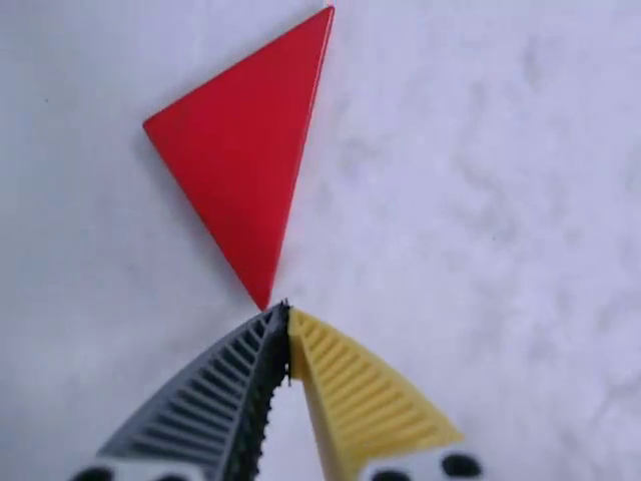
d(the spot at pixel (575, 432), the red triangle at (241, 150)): 13.6 cm
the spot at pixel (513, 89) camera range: 14.0 cm
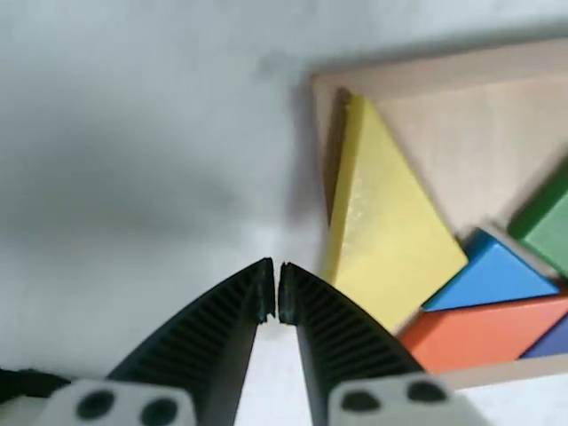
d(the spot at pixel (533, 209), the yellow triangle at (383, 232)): 5.0 cm
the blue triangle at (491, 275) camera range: 13.4 cm
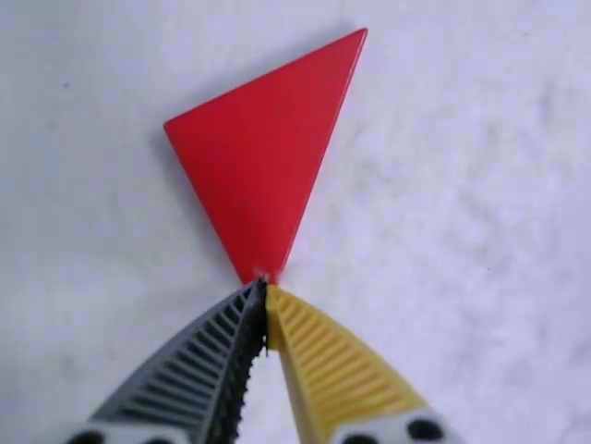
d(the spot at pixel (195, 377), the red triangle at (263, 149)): 6.7 cm
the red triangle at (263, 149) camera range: 12.5 cm
